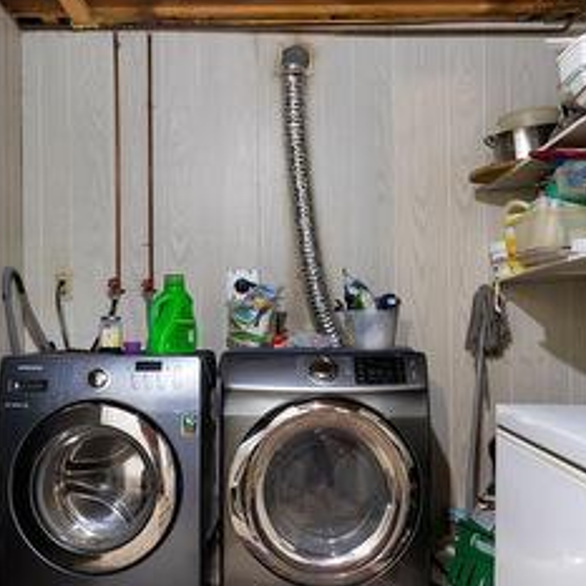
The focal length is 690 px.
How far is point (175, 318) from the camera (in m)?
2.590
